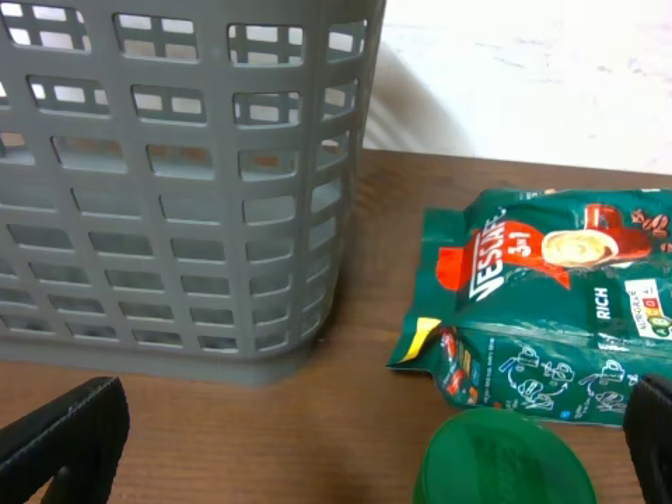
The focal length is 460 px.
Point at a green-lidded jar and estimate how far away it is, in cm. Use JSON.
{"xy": [499, 461], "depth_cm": 17.7}
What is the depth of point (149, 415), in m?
0.269
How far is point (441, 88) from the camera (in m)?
0.562
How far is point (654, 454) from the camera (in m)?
0.086
